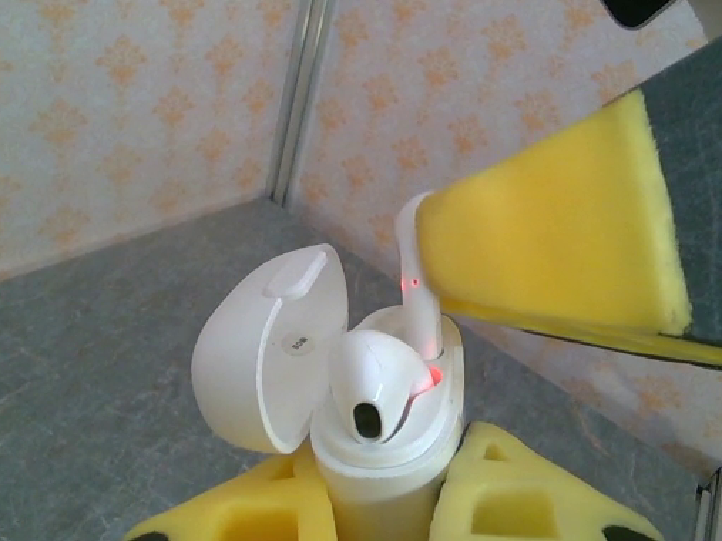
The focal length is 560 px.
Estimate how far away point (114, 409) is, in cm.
50.2
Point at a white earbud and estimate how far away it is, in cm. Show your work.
Location: (378, 373)
Endpoints: (330, 351), (405, 411)
Apparent size = sqrt((405 - 330)**2 + (411 - 351)**2) = 96 px
Physical size ~ 1.3 cm
Distance from the camera = focal length * physical size / apparent size = 560 * 1.3 / 96 = 7.6 cm
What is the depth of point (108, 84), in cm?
59.9
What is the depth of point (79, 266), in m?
0.642
